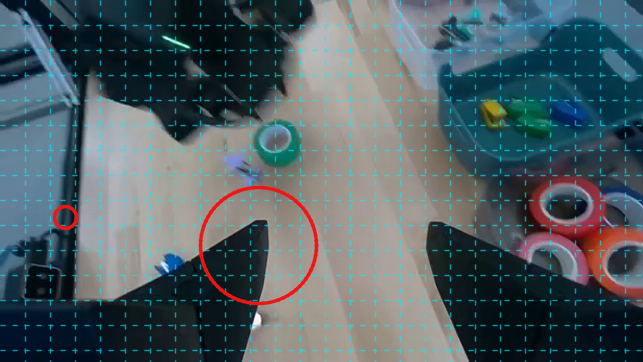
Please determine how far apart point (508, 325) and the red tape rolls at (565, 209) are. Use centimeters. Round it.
37
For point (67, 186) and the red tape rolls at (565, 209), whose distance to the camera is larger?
point (67, 186)
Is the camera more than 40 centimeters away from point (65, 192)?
Yes
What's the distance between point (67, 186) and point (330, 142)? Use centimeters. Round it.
40
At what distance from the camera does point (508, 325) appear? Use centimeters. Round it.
7
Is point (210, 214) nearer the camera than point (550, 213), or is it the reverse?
point (550, 213)
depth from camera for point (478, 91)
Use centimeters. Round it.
44
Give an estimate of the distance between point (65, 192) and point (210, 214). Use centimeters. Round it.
24
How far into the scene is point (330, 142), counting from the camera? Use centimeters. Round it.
46
